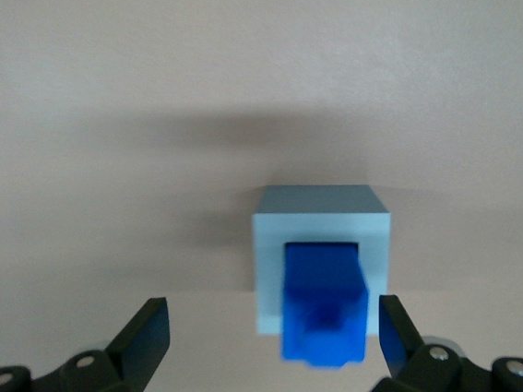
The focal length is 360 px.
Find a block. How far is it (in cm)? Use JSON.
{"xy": [325, 290], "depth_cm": 18.8}
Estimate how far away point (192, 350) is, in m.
0.345
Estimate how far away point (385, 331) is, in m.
0.127
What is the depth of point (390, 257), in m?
0.325
